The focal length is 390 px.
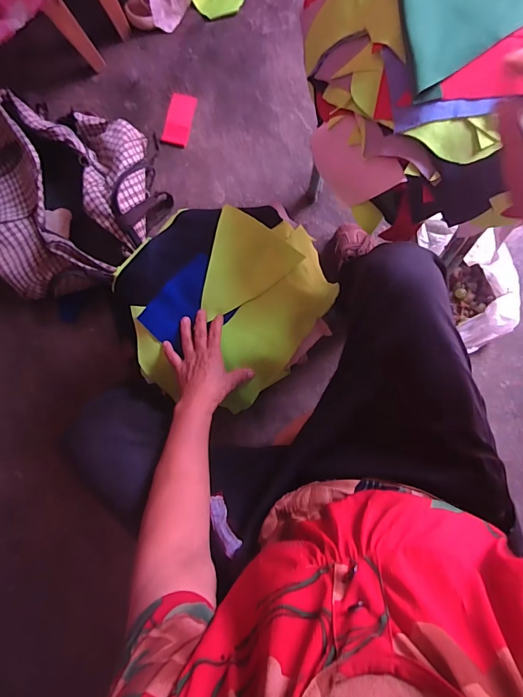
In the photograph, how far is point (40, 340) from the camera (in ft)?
2.975

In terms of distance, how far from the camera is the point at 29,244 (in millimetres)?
878

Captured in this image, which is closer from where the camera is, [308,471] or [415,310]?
[415,310]

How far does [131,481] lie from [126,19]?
101.0 centimetres

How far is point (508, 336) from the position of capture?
2.688ft

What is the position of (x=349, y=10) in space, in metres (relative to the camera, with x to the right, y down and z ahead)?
(0.099, -0.379, 0.437)

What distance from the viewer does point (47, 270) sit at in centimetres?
84.1

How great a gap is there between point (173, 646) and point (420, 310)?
15.17 inches

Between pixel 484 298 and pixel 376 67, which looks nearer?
pixel 376 67

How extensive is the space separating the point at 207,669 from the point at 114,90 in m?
1.101

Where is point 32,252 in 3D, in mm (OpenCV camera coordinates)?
(-517, -217, 882)

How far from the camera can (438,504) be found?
1.156 ft

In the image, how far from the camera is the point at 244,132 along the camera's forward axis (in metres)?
0.899

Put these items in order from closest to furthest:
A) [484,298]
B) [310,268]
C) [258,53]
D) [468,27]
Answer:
[468,27], [310,268], [484,298], [258,53]

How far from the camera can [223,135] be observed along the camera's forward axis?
905 millimetres

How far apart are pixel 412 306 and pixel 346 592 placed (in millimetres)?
291

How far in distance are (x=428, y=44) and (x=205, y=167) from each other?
2.013 feet

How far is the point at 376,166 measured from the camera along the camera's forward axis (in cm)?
44.2

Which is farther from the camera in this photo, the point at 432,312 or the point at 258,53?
the point at 258,53

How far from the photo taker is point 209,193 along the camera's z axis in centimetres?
90.3

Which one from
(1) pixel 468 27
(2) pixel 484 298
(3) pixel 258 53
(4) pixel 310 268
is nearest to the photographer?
(1) pixel 468 27

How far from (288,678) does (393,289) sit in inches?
14.16

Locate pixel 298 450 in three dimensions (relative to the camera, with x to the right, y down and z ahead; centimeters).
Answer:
(4.7, 13.0, 49.7)
